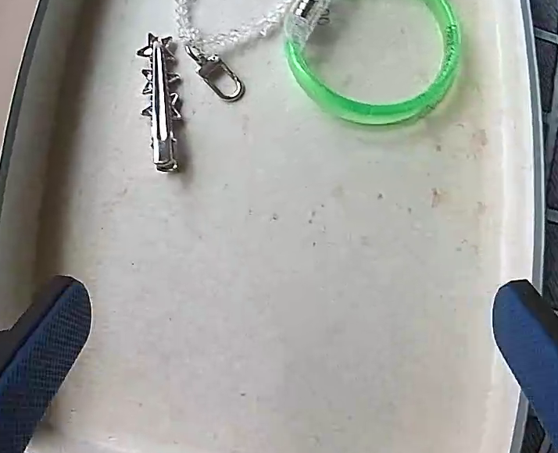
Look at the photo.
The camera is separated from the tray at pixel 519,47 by 17.0 centimeters.
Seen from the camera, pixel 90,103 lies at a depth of 20.6 centimeters.
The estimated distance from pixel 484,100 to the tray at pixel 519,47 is 3.0 centimeters.
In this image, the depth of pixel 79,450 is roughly 18.9 centimeters.
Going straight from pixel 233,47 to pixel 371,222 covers 9.7 centimeters.
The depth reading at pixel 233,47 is 20.1 centimeters.
